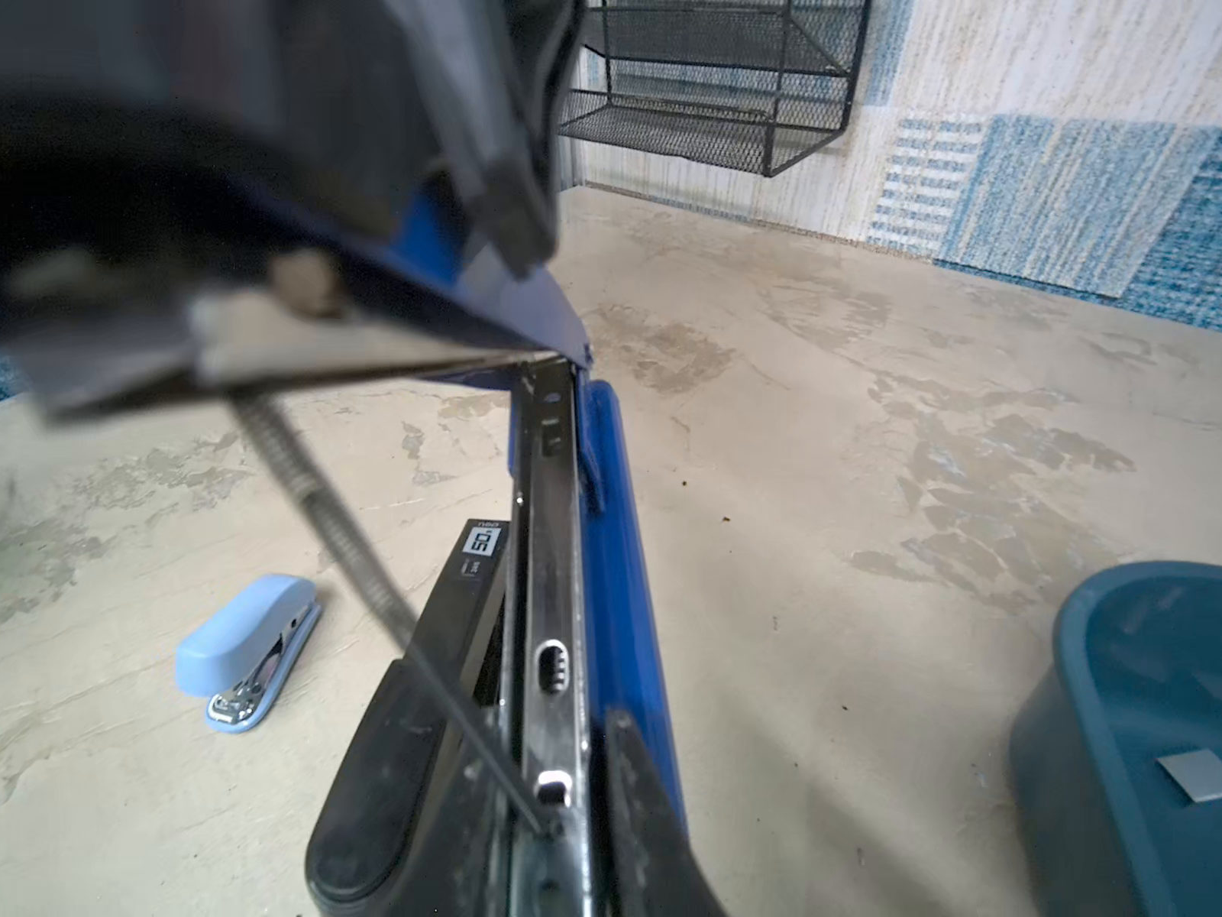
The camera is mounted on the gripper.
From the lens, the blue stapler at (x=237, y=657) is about 8.1 inches away.
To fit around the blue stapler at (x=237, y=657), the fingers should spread 1.6 inches.
